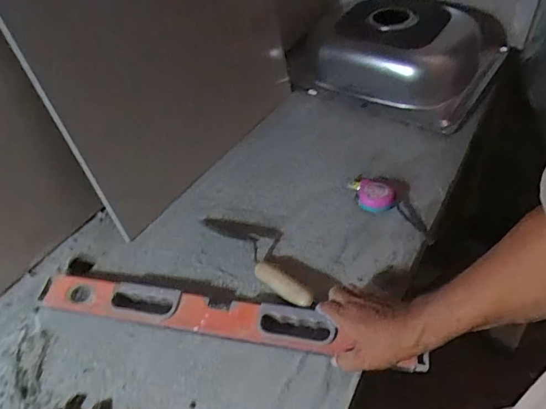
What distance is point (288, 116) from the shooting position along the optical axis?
1.071m

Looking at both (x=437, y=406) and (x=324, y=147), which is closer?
(x=324, y=147)

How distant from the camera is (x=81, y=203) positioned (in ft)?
2.742

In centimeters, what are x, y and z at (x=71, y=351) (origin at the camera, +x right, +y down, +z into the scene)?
(-29.9, 21.8, 64.3)

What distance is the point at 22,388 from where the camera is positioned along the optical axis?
0.612 metres

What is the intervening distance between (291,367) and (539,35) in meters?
1.202

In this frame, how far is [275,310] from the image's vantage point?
2.069 feet

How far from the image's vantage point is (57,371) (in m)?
0.623

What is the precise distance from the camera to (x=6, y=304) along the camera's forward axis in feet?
2.335

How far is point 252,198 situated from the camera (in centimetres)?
86.4

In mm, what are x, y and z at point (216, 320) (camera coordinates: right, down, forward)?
(-84, 173, 644)

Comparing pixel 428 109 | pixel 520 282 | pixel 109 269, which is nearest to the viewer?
pixel 520 282

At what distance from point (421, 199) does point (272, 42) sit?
637 millimetres

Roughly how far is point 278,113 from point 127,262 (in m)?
0.525

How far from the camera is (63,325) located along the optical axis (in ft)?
2.219

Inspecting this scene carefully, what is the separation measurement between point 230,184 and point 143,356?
0.400 m

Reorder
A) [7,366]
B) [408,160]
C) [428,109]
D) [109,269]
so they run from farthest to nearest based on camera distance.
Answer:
[428,109] > [408,160] > [109,269] > [7,366]

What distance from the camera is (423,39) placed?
1182 millimetres

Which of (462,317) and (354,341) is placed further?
(354,341)

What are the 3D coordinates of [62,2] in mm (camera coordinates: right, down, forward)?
(-234, -224, 482)

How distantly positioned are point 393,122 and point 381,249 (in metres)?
0.431

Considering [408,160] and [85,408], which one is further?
[408,160]

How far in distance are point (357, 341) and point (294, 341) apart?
0.099 m
